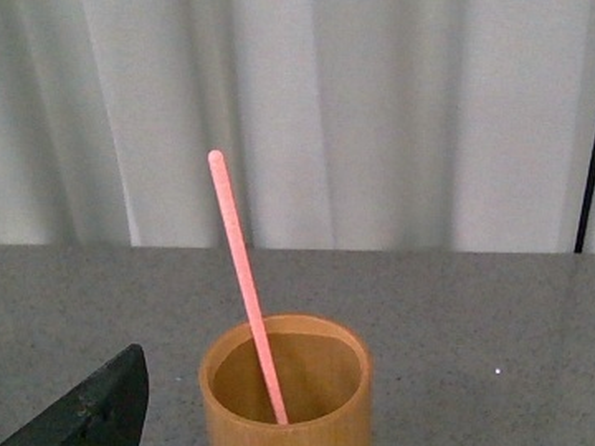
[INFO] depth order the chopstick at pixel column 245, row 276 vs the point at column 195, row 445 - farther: point at column 195, row 445
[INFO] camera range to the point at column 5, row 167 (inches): 25.1
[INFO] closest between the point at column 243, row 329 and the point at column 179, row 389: point at column 243, row 329
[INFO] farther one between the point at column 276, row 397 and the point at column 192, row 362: point at column 192, row 362
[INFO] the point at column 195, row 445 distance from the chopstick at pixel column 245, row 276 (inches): 6.5
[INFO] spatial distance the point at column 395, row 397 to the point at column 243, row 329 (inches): 6.8
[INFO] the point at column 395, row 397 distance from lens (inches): 18.3
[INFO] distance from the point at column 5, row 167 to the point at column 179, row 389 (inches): 11.6
